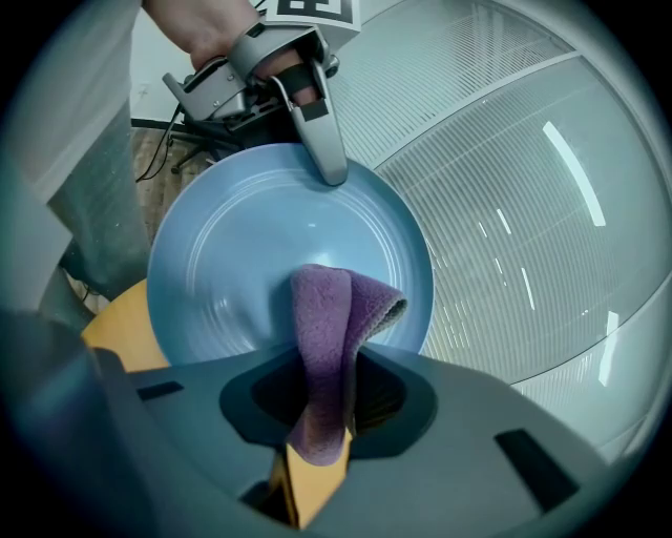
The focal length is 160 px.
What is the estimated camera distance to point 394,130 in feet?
1.784

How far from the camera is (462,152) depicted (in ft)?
1.363

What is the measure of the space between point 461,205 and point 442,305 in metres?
0.382

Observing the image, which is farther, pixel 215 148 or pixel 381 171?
pixel 215 148

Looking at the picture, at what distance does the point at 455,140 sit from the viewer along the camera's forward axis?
41.9 cm

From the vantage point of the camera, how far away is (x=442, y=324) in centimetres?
53.7

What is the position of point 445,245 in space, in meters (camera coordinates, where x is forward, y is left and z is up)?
(0.511, -0.416, 0.072)

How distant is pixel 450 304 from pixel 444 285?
0.261ft

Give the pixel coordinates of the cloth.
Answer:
(327, 337)

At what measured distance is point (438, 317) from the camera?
0.547 meters

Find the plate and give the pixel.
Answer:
(243,264)

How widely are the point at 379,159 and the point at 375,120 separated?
9.07 inches

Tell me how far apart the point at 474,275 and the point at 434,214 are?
0.885 feet

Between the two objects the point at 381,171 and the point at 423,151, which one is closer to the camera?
the point at 423,151

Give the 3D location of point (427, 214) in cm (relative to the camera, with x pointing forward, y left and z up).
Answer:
(53.8, -36.2, 19.2)

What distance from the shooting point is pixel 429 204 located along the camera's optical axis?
528 millimetres

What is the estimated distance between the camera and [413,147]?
20.68 inches

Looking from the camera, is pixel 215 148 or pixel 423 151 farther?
pixel 215 148

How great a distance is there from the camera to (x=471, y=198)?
430 millimetres
